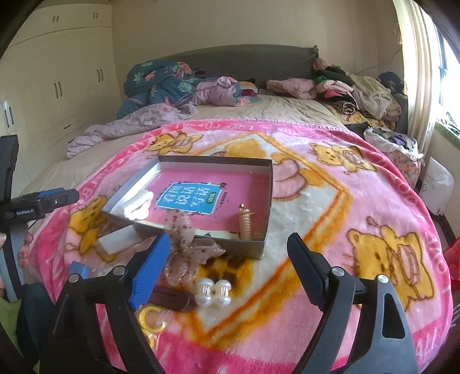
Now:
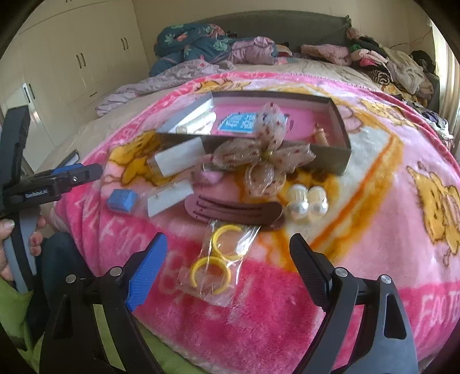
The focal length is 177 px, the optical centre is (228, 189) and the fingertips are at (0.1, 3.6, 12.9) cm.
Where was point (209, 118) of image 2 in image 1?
[146, 197]
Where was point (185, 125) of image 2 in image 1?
[123, 206]
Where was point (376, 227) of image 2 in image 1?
[287, 311]
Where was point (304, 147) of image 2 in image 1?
[211, 246]
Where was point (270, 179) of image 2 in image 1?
[184, 271]
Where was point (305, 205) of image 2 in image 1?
[207, 298]
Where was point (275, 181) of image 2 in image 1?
[190, 271]
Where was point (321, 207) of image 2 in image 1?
[223, 300]
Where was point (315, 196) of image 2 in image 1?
[218, 290]
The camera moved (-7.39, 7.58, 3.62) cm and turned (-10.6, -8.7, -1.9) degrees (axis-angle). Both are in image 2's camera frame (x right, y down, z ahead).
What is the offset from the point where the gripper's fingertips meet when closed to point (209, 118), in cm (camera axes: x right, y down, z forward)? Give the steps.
Same point in image 1: (146, 197)
Lens distortion: too large to triangulate
Depth by eye ≈ 29.1 cm
Right of the camera ≈ -3.2 cm
Down from the camera ≈ -12.3 cm
From the fingertips = (right, down, depth) - fingertips = (-3.2, -12.3, 29.1) - (0.1, 3.6, 12.9) = (-3.3, -15.9, 16.2) cm
Between the fingers? no
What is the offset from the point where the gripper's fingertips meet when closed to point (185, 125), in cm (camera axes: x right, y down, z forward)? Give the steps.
Same point in image 1: (123, 206)
Lens distortion: too large to triangulate
Depth by eye ≈ 26.2 cm
Right of the camera ≈ -6.8 cm
Down from the camera ≈ -10.0 cm
From the fingertips = (right, down, depth) - fingertips = (-6.8, -10.0, 26.2) - (0.1, 3.6, 12.9) = (-6.9, -13.6, 13.3) cm
Between the fingers? no
